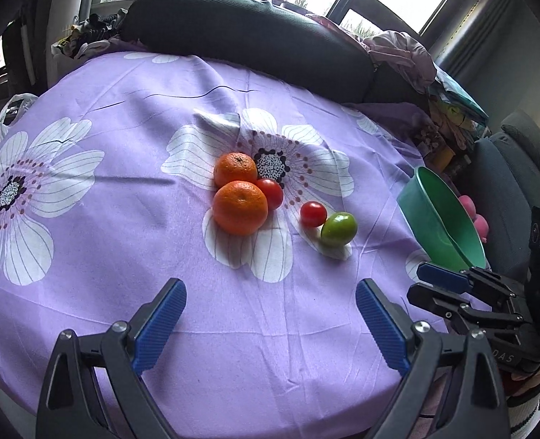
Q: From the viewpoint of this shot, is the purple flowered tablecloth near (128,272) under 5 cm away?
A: no
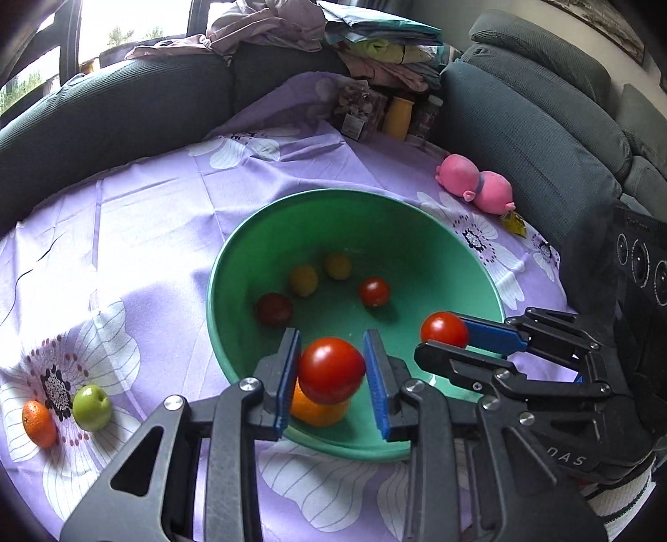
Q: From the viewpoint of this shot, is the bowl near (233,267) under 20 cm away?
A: yes
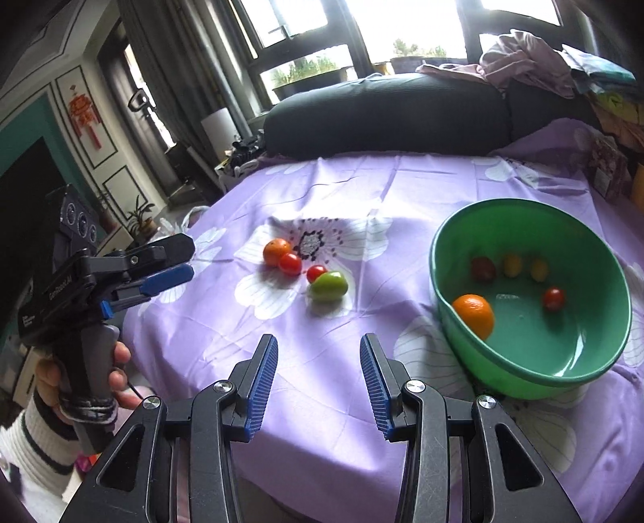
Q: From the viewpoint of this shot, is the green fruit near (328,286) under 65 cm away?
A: yes
